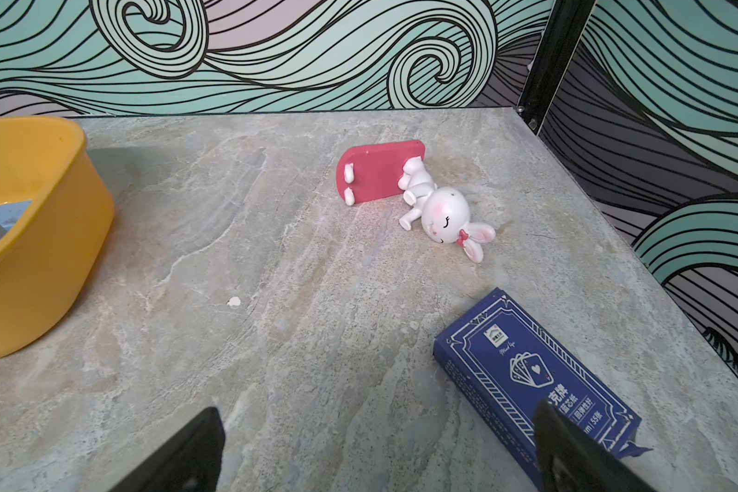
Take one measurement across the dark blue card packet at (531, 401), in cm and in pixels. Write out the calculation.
Physical span: about 6.6 cm
Edges: (494, 432), (580, 362)
Span in the image = sqrt((580 - 494)^2 + (432 - 362)^2) = 111 px
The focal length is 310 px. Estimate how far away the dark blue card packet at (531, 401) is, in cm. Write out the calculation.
Distance = focal length * physical span / span in the image = 310 * 6.6 / 111 = 18.4 cm
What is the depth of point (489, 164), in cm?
34.7
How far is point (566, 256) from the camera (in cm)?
26.3
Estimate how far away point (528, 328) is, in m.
0.195
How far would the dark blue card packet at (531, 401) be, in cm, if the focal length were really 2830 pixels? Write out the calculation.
Distance = focal length * physical span / span in the image = 2830 * 6.6 / 111 = 168.3 cm
